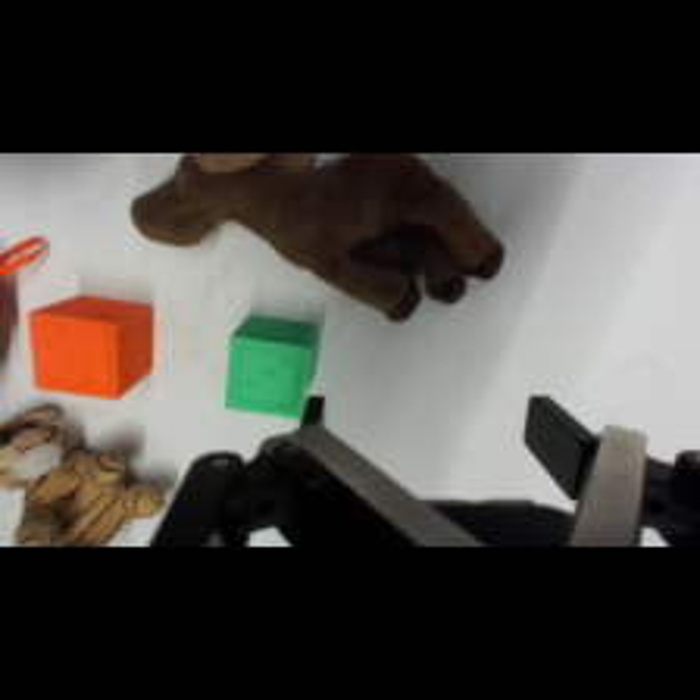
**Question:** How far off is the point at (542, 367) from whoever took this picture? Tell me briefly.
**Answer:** Roughly 31.8 centimetres from the viewpoint.

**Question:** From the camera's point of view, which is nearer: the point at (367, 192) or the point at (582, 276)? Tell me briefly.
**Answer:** The point at (367, 192) sits closer.

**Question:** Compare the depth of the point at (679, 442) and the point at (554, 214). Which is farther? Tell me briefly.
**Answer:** Looks like the point at (679, 442).

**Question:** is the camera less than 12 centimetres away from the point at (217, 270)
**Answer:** no

